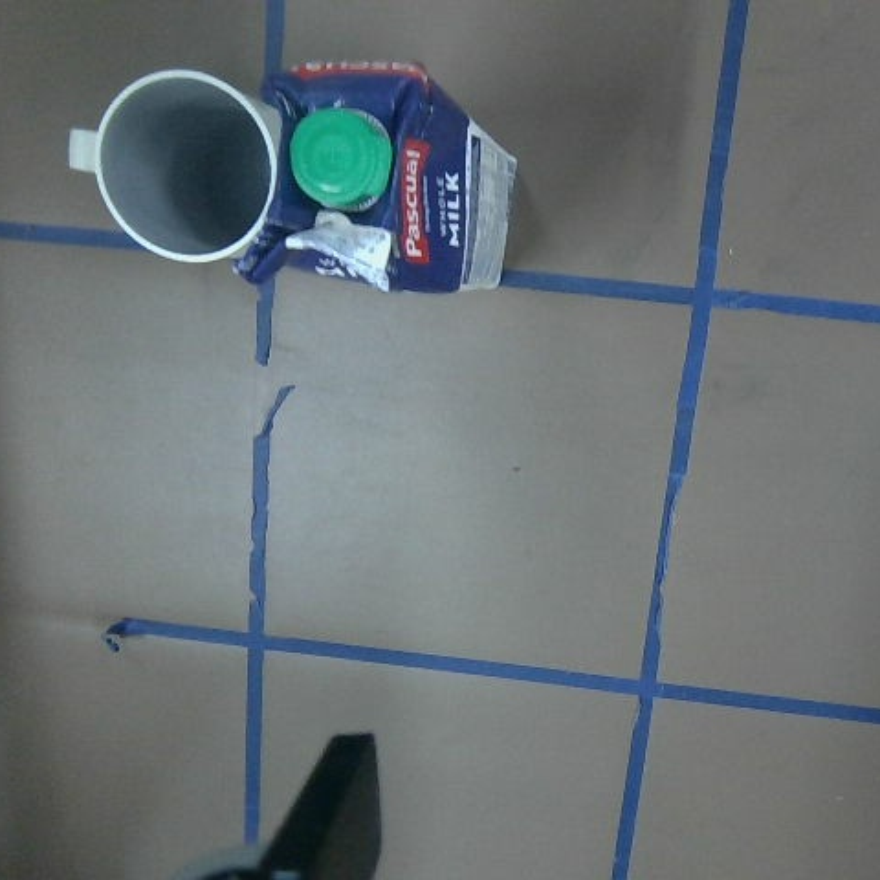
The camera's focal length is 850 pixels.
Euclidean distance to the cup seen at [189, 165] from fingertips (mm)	411
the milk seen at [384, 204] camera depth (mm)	278
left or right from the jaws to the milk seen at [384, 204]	left
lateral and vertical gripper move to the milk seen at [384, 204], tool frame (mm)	left 72 and up 121
